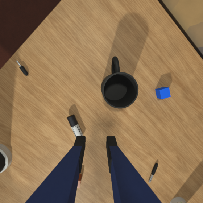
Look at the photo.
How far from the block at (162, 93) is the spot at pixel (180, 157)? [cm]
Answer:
Around 23 cm, point to point.
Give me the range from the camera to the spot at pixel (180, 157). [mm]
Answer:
The camera is 387 mm from the spot at pixel (180, 157).
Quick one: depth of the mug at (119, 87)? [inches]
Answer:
Looks like 13 in.
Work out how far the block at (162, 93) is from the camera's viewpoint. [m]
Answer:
Maybe 0.32 m.
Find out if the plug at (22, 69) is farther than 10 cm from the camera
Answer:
yes
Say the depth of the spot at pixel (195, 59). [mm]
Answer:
It's roughly 334 mm from the lens.
